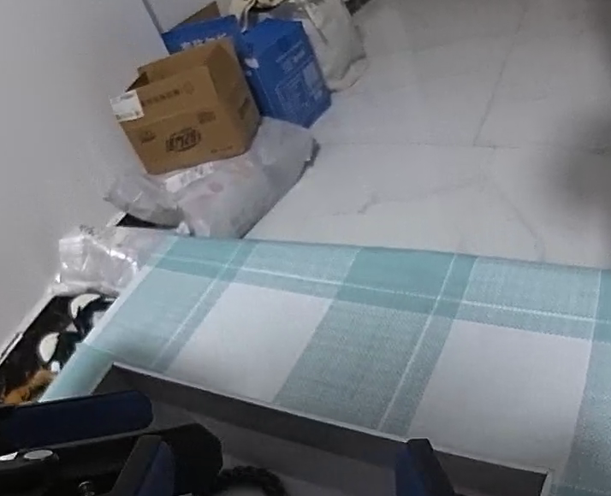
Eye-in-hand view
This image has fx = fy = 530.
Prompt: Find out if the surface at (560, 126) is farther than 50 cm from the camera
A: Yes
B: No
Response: A

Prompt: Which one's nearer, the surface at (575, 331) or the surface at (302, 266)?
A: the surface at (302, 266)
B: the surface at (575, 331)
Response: B

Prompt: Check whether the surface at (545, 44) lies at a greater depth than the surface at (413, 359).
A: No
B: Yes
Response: B

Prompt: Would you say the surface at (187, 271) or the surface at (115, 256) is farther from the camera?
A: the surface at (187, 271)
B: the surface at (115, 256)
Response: B

